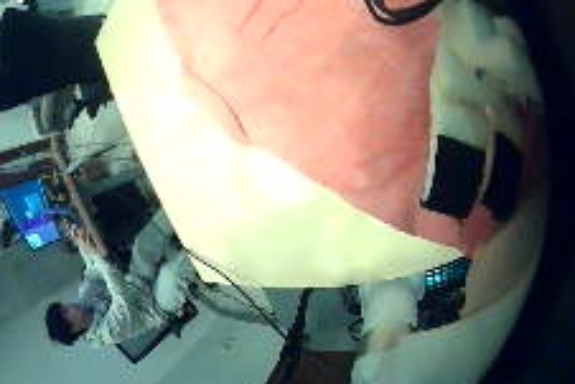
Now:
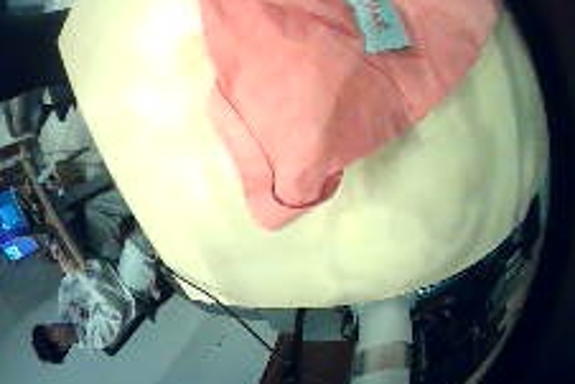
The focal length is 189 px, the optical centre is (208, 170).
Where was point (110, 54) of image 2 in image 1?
[146, 55]
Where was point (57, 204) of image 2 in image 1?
[82, 195]
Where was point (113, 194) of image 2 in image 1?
[139, 187]
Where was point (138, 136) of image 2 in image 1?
[168, 123]
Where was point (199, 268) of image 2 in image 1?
[215, 249]
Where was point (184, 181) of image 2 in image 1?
[205, 162]
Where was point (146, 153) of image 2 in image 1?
[173, 138]
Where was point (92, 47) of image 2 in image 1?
[130, 48]
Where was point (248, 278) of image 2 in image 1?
[258, 256]
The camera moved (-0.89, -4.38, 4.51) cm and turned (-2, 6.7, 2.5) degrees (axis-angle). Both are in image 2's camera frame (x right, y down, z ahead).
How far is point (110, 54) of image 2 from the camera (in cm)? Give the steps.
Same point in image 1: (146, 55)
Lens distortion: too large to triangulate
Depth ≈ 27.7 cm
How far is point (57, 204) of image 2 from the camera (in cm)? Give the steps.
Same point in image 1: (82, 195)
Lens distortion: too large to triangulate
Depth ≈ 86.0 cm
